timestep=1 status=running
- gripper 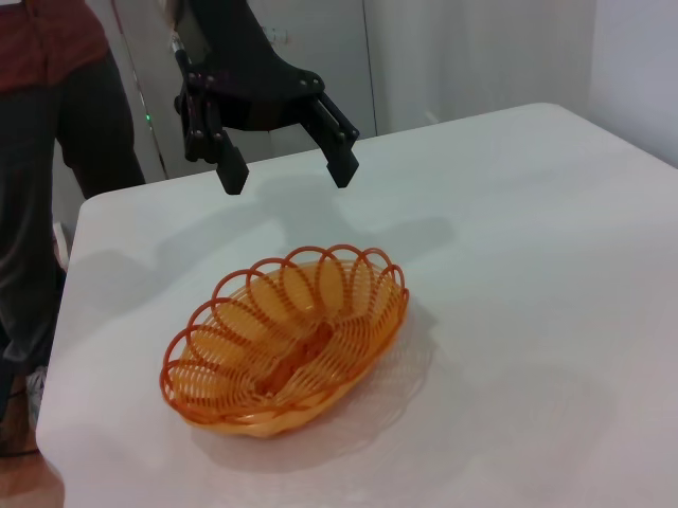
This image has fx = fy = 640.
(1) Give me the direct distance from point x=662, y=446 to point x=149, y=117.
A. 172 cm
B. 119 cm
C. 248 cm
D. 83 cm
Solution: A
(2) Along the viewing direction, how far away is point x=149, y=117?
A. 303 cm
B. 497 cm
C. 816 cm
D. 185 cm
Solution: D
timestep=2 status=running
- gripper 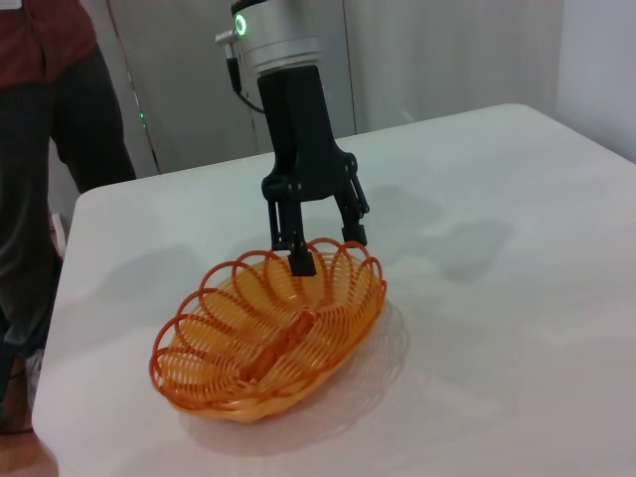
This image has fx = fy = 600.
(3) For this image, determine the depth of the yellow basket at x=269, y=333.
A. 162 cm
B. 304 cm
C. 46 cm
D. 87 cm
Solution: C
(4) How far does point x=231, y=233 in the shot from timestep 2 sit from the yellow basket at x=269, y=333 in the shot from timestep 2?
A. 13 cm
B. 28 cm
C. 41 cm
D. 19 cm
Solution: D
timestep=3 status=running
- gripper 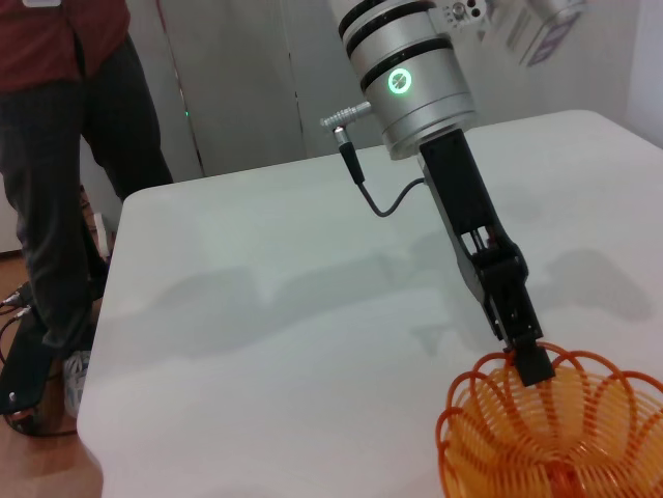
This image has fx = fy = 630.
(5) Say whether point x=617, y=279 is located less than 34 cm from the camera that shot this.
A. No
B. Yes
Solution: A
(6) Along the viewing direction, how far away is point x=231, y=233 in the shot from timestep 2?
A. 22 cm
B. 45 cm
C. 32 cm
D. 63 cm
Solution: D
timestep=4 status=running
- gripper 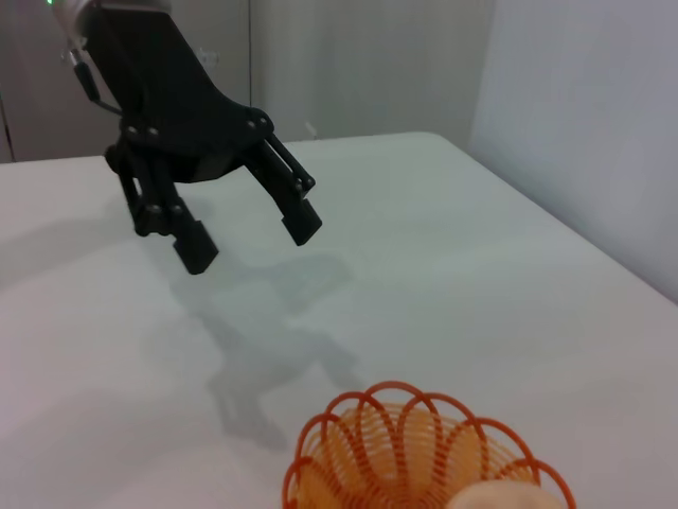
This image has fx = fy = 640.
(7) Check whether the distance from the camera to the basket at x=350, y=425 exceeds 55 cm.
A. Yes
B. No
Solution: B
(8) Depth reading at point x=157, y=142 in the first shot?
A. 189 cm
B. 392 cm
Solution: A
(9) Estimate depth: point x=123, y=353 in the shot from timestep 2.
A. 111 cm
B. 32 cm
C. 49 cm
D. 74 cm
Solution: C
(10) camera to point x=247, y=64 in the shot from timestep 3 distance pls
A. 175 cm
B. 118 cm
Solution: A
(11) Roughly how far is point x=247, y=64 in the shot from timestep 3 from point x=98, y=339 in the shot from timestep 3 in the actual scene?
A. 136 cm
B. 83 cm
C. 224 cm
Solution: A
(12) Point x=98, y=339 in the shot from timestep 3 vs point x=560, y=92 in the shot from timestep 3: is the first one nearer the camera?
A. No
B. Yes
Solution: B
